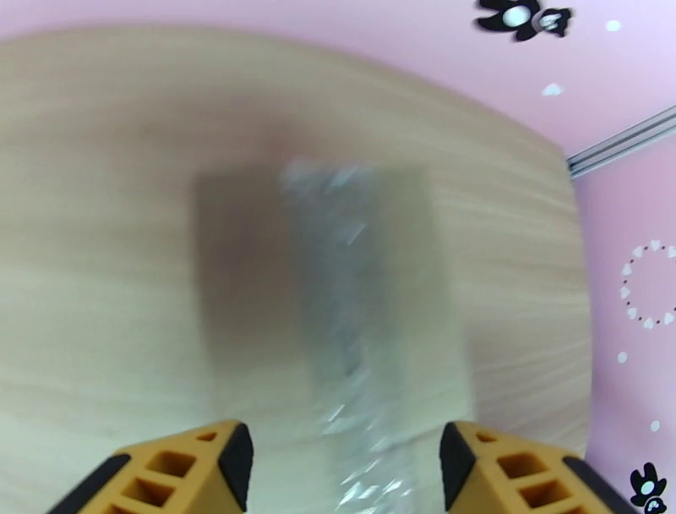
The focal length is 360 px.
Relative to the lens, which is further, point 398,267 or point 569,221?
point 569,221

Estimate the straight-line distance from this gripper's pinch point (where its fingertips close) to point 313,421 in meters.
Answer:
0.24

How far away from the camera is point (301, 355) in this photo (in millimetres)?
318

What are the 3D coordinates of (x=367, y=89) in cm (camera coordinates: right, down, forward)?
(3.0, -22.4, 41.7)

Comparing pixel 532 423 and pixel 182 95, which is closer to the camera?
pixel 182 95

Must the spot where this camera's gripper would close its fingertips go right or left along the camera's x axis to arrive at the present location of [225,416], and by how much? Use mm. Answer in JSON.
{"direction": "left", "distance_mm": 106}

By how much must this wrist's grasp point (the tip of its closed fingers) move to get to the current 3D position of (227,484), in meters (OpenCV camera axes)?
(-0.031, 0.006, -0.020)

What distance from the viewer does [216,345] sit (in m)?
0.29

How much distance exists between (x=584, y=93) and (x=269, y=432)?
671mm

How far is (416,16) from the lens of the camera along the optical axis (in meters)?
0.35

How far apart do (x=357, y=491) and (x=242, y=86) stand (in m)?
0.45

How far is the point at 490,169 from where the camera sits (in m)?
0.48

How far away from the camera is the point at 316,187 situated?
35.8 cm

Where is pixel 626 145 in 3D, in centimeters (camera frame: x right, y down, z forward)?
(58.6, -24.3, 51.1)

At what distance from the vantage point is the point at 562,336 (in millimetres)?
486

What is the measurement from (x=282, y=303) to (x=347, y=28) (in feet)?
1.15

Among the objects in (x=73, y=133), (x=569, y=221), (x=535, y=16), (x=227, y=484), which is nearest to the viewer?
(x=227, y=484)

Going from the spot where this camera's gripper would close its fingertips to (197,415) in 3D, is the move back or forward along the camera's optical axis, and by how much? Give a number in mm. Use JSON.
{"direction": "forward", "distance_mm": 178}

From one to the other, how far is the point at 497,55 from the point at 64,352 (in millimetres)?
626

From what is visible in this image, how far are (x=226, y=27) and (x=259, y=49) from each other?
0.06 m

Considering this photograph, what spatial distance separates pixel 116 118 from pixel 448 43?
422 mm

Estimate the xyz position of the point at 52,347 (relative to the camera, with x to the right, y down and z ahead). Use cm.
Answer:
(-25.9, 7.5, 22.2)

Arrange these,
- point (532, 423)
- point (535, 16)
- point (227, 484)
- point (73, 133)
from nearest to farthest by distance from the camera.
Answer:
point (227, 484)
point (73, 133)
point (535, 16)
point (532, 423)

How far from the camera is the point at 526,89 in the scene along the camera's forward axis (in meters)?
0.46

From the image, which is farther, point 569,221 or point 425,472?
point 569,221

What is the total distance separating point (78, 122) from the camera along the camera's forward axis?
263 mm

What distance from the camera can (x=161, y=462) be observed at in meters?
0.07
